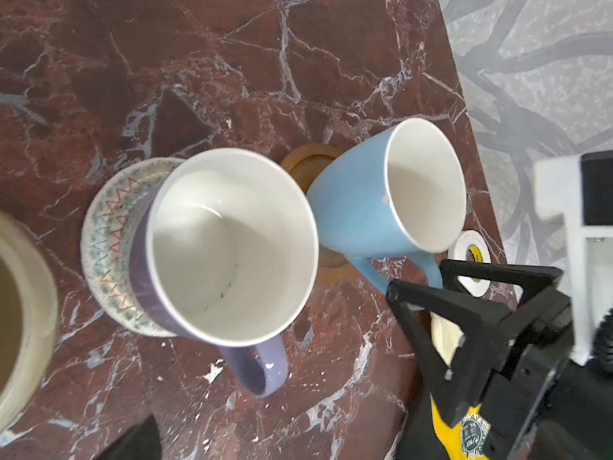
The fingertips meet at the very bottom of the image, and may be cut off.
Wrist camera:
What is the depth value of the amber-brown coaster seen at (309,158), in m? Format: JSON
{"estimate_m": 0.323}
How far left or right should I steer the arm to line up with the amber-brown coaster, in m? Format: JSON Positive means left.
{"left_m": 0.025}
